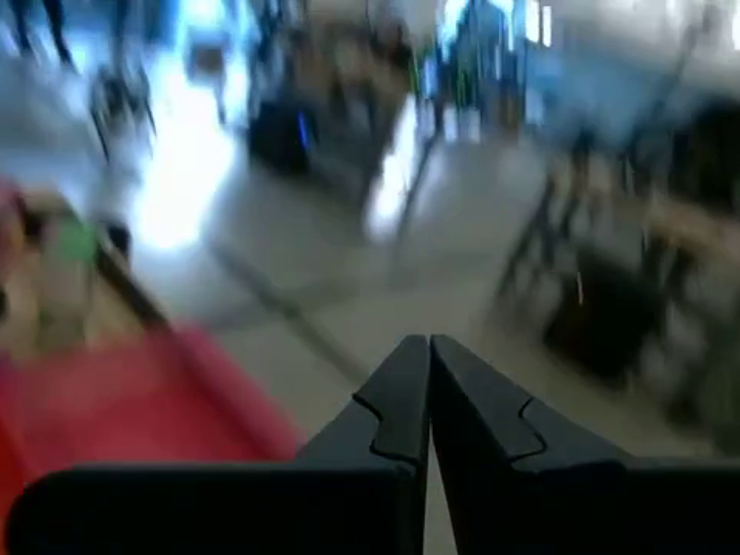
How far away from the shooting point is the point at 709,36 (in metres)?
2.897

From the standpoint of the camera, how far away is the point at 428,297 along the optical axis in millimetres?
2540

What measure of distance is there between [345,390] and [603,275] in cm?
133.1

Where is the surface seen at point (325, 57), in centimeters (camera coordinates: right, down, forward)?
(-28.8, -142.2, 327.0)

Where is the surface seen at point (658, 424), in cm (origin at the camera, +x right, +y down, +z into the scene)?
(131.7, 67.0, 222.0)

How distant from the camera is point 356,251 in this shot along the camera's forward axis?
2.692m

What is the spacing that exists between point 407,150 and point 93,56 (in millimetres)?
2138

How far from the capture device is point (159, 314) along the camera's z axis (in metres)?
0.595

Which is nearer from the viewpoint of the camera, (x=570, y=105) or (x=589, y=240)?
(x=589, y=240)

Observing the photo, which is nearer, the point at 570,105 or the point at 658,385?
the point at 658,385

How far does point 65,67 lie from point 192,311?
8.076 ft

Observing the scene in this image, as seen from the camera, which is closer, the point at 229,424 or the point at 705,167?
the point at 229,424

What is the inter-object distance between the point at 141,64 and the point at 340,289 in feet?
7.514

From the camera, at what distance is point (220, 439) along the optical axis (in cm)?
49.1

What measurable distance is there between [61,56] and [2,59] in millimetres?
378

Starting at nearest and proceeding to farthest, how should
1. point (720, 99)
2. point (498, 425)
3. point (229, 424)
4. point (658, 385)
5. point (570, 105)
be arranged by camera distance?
point (498, 425), point (229, 424), point (658, 385), point (720, 99), point (570, 105)

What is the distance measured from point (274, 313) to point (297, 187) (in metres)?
1.352

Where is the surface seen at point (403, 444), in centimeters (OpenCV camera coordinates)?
(0.4, 2.1, 6.2)

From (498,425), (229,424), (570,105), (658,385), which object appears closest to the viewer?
(498,425)

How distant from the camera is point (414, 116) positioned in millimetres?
3302

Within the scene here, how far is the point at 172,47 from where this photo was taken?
3.380 meters

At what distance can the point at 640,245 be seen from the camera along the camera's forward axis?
87.96 inches

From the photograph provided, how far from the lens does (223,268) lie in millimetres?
2192
